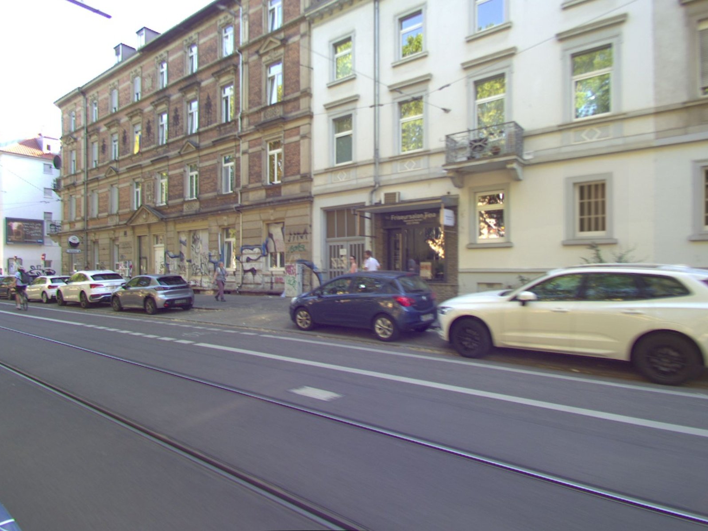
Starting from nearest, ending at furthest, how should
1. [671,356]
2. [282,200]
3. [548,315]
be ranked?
[671,356] < [548,315] < [282,200]

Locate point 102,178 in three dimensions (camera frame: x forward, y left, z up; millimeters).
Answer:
(30753, 18312, 6112)

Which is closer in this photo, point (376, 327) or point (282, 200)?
point (376, 327)

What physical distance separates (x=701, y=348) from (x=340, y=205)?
13.4m

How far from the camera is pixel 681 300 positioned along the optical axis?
656 centimetres

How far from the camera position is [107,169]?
30.6 m

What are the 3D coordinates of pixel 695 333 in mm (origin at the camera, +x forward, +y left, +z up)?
(6433, -4653, -902)

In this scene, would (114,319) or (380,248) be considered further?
(380,248)

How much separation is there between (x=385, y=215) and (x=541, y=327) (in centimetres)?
1014

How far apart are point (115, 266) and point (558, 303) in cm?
3090

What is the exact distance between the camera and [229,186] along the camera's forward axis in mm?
22949

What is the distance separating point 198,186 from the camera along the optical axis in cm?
2415

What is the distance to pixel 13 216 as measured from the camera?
45.8m

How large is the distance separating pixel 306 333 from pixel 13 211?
167 feet

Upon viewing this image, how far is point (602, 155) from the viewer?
13.0 m

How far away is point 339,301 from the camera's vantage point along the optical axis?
10.4 m

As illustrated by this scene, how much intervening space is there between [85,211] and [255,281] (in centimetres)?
2021

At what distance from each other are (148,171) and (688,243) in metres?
27.0

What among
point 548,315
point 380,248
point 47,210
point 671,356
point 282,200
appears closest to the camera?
point 671,356

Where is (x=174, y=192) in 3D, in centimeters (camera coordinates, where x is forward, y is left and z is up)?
(2557, 1071, 423)

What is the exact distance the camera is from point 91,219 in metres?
32.3

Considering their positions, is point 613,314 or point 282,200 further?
point 282,200

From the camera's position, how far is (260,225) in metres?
21.0
